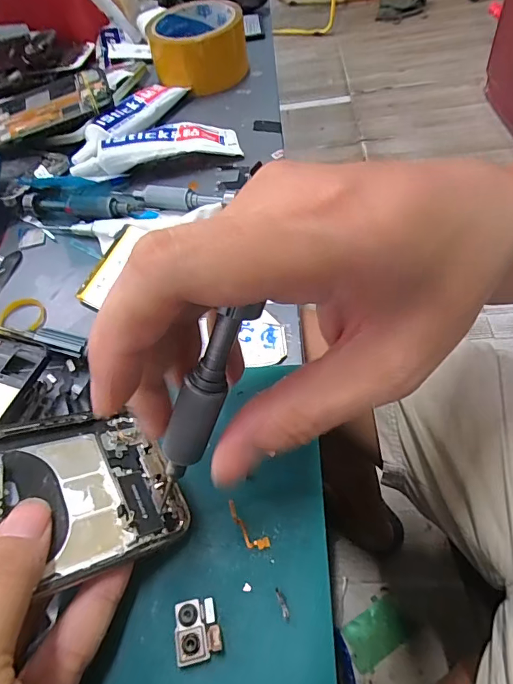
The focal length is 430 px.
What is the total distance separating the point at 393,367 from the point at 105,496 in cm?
12.8

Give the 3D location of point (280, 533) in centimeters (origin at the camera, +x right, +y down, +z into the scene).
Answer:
(1.0, 7.8, 17.8)

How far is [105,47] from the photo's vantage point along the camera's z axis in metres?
0.496

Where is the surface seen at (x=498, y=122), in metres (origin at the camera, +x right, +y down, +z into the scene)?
(0.854, -0.773, 1.533)

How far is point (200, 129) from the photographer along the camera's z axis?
36.8cm

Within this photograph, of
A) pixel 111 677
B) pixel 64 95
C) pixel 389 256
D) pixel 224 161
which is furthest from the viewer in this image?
pixel 64 95

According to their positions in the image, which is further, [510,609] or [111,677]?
[510,609]

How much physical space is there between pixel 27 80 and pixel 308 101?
172.3 cm

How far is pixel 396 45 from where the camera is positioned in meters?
2.042

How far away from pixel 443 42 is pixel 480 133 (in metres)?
0.792

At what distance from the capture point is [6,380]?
0.811 ft

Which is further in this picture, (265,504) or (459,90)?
(459,90)

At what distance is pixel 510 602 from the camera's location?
0.374m

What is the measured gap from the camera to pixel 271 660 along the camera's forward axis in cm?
15.4

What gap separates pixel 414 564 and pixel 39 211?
0.853 metres

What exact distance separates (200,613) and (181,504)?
4.1cm

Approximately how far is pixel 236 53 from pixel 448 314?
0.399 meters

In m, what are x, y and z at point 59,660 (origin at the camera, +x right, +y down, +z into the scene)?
(-0.064, 0.104, 0.141)

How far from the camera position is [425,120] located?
5.364ft

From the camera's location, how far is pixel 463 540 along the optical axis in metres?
0.437

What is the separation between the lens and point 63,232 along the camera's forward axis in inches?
13.01

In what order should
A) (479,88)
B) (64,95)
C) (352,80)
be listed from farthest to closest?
(352,80) > (479,88) > (64,95)

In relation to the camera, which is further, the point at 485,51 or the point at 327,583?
the point at 485,51
